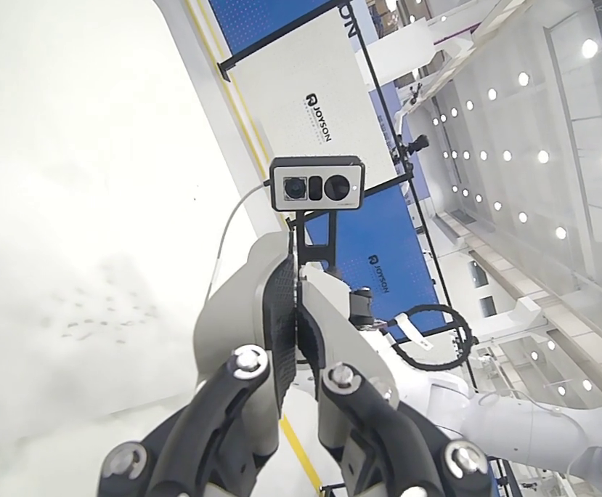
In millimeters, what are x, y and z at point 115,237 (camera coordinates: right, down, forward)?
(-184, -11, 346)

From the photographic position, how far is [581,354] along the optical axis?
16.218ft

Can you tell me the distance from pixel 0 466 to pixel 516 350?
7.199 m

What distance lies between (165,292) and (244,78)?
3.046 meters

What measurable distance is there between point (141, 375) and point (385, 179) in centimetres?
295.3

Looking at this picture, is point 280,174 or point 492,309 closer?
point 280,174

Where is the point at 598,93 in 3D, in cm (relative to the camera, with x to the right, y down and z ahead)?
(384.4, -202.1, 443.2)

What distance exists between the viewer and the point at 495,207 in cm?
687.4

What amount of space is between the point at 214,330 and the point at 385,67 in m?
6.279

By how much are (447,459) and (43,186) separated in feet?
1.130

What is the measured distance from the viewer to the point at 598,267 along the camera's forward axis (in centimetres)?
502.3

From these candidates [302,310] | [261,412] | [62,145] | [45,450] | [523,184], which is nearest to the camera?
[261,412]

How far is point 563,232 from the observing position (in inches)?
216.16

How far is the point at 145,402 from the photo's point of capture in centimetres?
30.7

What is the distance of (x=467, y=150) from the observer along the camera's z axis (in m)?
7.019

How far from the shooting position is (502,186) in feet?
21.942

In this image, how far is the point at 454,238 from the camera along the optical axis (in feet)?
22.153

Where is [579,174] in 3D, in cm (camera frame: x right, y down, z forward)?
(407.5, -109.4, 501.8)

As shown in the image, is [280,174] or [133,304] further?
[133,304]

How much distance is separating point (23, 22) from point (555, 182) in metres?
6.743

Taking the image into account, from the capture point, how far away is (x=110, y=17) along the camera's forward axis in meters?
0.469

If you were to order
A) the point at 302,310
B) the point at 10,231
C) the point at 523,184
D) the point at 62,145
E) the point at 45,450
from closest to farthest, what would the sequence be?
the point at 302,310 < the point at 45,450 < the point at 10,231 < the point at 62,145 < the point at 523,184

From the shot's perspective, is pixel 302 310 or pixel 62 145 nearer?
pixel 302 310
